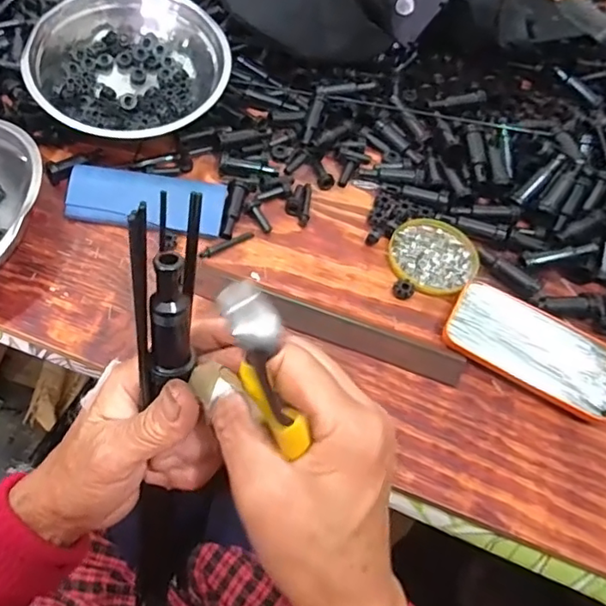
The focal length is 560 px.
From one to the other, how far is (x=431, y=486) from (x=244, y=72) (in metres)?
0.498

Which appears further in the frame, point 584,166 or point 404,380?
point 584,166

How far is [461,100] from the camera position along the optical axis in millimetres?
699

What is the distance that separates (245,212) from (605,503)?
0.391m

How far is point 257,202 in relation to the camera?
1.957ft

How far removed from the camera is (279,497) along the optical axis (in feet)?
0.808

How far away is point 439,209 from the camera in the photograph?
2.078 feet

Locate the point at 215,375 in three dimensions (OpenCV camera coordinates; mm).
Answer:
(-43, 33, 263)

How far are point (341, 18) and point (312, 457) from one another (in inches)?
21.96

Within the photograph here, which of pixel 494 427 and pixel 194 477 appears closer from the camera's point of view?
pixel 194 477

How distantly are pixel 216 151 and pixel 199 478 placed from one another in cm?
42.1

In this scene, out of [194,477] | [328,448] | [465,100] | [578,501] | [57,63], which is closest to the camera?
[328,448]

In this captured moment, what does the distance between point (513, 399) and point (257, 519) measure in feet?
1.222

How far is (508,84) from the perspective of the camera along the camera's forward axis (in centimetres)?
77.7

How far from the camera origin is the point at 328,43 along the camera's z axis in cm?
65.9

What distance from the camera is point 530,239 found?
2.062 ft

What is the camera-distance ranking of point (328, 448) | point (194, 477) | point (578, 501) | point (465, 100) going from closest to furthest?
point (328, 448), point (194, 477), point (578, 501), point (465, 100)

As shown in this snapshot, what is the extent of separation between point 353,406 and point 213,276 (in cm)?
33.0

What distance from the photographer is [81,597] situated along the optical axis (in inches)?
20.97

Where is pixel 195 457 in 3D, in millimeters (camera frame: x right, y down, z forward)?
(-57, 77, 288)

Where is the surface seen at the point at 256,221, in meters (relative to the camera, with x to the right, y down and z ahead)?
(-0.053, -0.088, 0.593)

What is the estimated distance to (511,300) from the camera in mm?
585
